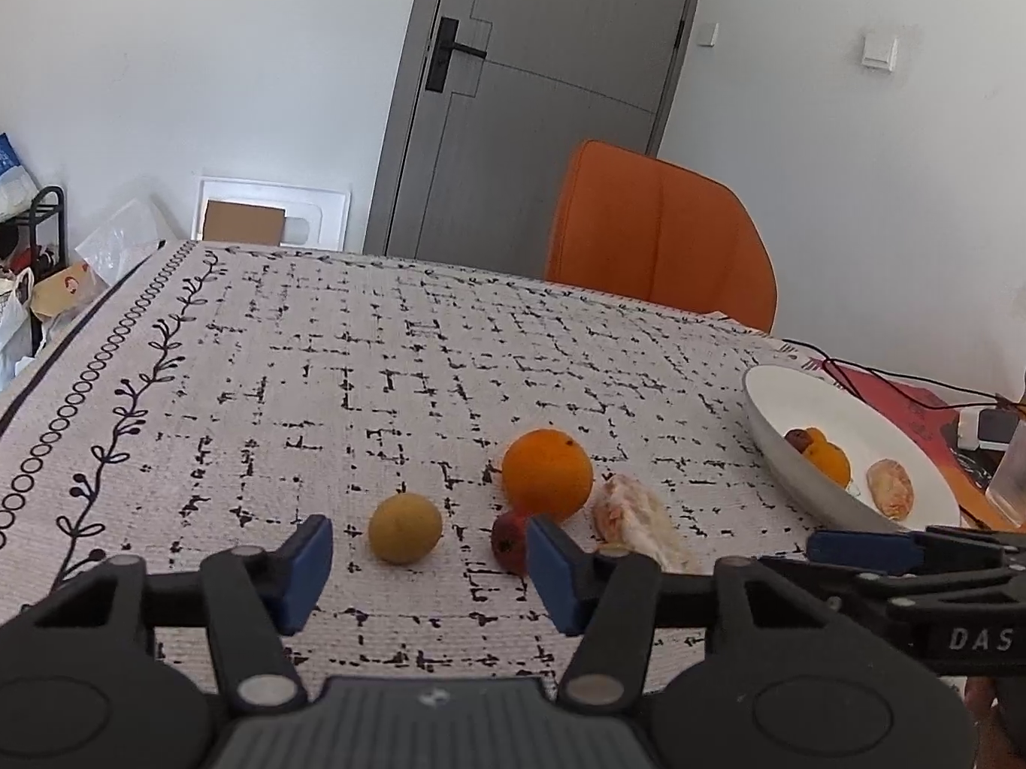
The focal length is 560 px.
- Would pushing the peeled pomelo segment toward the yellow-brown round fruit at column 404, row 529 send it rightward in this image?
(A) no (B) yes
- A
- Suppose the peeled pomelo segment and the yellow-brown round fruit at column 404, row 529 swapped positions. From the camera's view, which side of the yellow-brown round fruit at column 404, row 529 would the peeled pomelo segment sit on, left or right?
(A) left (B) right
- A
